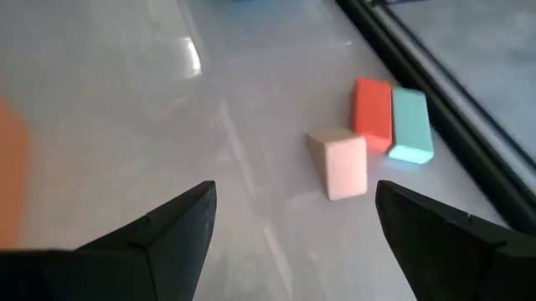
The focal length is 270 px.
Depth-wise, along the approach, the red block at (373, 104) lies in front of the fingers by 12.3 cm.
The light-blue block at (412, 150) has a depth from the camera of 20.1 cm.
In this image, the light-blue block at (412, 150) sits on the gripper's right.
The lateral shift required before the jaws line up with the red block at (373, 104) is 7.5 cm to the right.
